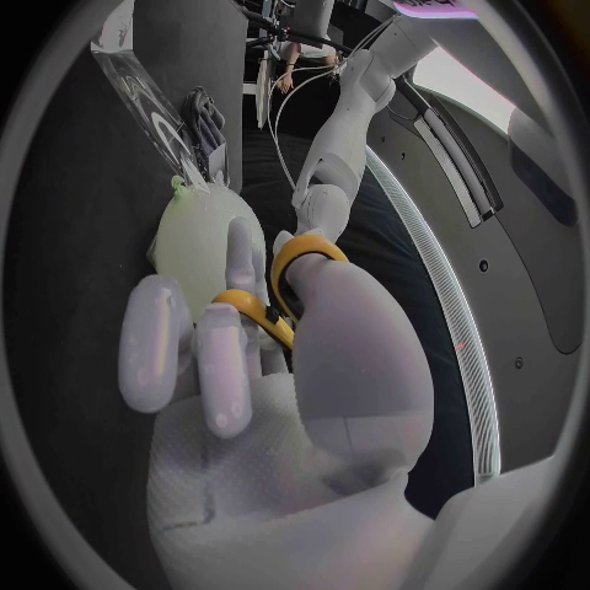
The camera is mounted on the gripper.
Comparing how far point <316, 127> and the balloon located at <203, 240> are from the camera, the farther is point <316, 127>.
